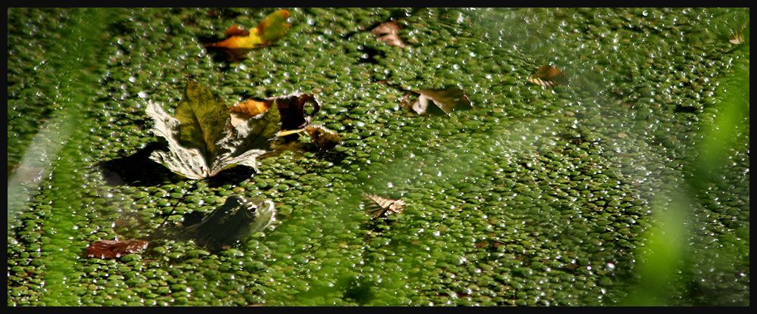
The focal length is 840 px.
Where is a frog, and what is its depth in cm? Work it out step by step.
Position in the image: (231, 222)
Edges: (182, 237), (274, 206)
Size in pixels = √((274 - 182)² + (237 - 206)²) = 97 px
Actual size ≈ 6.8 cm
Distance = focal length × actual size / size in pixels = 840 × 6.8 / 97 = 58.9 cm
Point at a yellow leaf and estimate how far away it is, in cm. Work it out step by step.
Position in the image: (257, 33)
Edges: (207, 46), (288, 23)
Size in pixels = √((288 - 207)² + (46 - 23)²) = 84 px
Actual size ≈ 7.8 cm
Distance = focal length × actual size / size in pixels = 840 × 7.8 / 84 = 78.0 cm
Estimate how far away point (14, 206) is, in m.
0.60
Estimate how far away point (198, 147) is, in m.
0.64
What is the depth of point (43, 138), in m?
0.66
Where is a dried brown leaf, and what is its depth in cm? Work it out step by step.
Position in the image: (436, 101)
Edges: (400, 102), (469, 100)
Size in pixels = √((469 - 400)² + (102 - 100)²) = 69 px
Actual size ≈ 5.9 cm
Distance = focal length × actual size / size in pixels = 840 × 5.9 / 69 = 71.8 cm
